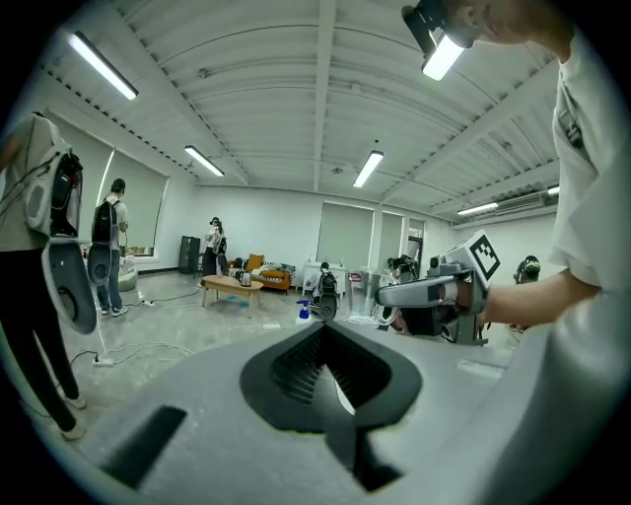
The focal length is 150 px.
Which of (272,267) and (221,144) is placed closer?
(221,144)

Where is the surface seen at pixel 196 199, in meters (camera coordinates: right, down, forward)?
(-3.815, -1.541, 3.799)

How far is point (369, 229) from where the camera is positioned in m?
4.269

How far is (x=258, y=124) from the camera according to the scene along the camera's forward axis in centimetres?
184.3

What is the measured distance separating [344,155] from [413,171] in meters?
1.427

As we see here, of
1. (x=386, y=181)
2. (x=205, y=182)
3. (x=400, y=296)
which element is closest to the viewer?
(x=400, y=296)

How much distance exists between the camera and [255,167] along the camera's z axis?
3.175 meters

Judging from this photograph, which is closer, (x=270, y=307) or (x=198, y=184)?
(x=270, y=307)

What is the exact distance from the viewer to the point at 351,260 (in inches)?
166.32

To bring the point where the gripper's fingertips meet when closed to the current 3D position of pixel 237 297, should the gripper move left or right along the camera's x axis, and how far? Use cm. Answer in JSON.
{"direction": "left", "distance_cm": 159.9}

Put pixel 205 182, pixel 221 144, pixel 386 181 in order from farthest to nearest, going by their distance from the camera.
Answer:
1. pixel 205 182
2. pixel 386 181
3. pixel 221 144

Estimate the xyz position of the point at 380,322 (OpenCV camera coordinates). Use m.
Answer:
(0.093, 0.110, 0.201)

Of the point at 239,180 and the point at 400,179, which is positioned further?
the point at 239,180

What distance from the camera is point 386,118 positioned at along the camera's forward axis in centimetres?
149.0

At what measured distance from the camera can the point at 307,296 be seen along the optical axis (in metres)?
3.487

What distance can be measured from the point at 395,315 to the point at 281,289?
3721mm

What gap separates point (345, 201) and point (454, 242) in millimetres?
4145

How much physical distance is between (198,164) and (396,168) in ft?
15.405

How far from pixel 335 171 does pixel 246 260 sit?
3.172m

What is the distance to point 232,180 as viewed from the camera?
3.759 metres

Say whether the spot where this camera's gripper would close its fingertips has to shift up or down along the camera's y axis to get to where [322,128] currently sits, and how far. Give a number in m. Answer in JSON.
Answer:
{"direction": "up", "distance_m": 1.685}

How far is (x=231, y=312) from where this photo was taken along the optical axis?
2024mm

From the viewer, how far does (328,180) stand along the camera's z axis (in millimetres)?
3609

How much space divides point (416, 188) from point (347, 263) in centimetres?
268.8

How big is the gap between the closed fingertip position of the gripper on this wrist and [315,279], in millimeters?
3499

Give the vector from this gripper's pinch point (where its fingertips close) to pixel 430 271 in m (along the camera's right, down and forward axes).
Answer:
(0.182, -0.014, 0.107)

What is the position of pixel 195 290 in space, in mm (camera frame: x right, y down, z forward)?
(-2486, 850, 2471)
